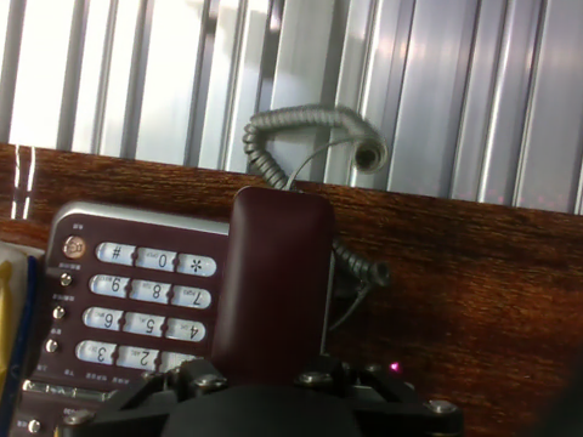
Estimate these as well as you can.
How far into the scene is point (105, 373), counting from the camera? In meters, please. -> 0.30 meters
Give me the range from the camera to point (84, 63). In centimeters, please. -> 34 centimeters
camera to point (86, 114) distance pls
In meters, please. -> 0.34 meters
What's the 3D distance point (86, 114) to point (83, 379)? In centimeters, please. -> 16 centimeters
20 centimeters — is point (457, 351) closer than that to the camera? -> no
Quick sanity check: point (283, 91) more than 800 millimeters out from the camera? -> no
